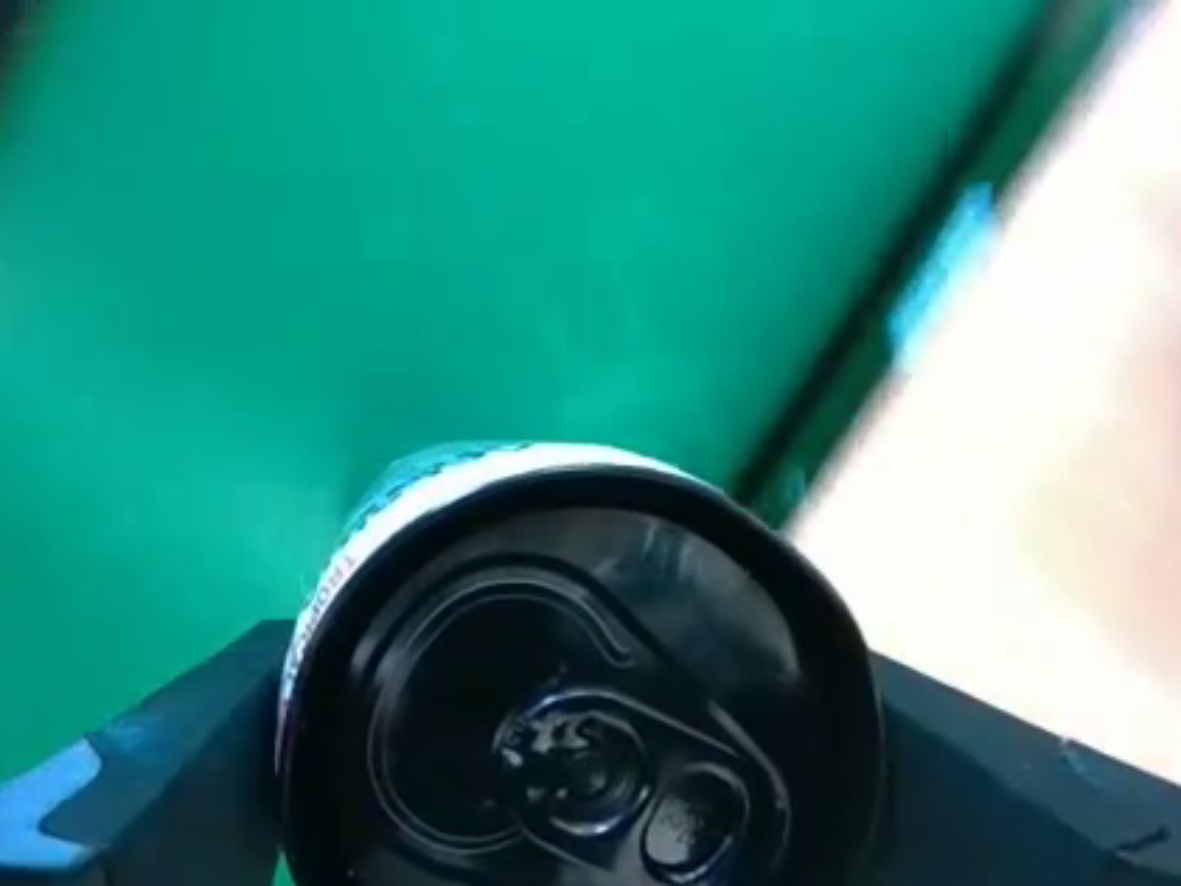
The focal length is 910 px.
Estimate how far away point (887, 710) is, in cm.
8.2
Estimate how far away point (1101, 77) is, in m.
0.199
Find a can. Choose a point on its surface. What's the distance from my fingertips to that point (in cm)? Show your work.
Where the fingertips would meet: at (547, 664), depth ≈ 11.0 cm
Can: at (582, 738), depth ≈ 8.4 cm
Ahead = object depth - fingertip depth = 8.4 - 11.0 = -2.6 cm
Right of the fingertips ≈ 0.1 cm
Down from the fingertips ≈ 0.3 cm
Total distance = sqrt(ahead^2 + right^2 + down^2) = sqrt((-2.6)^2 + 0.1^2 + 0.3^2) = 2.6 cm
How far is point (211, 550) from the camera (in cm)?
24.6
